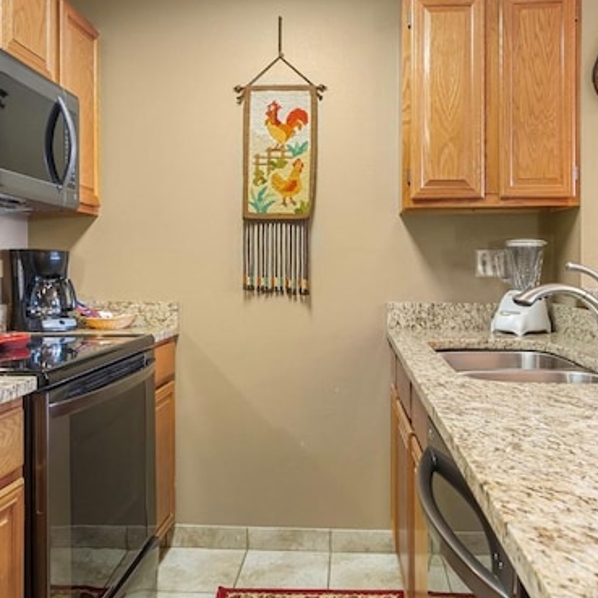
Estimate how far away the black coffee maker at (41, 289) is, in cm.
220.7
